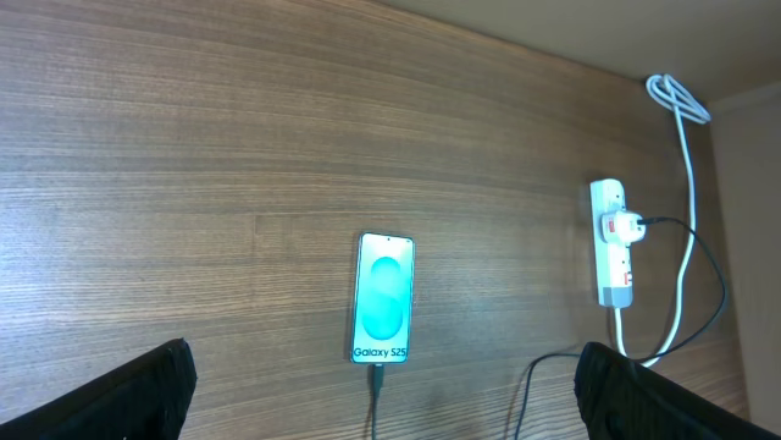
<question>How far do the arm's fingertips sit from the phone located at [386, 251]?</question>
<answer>0.367 meters from the fingertips.</answer>
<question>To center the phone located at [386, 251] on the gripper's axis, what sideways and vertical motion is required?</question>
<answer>It's 0.006 meters to the left and 0.163 meters down.</answer>
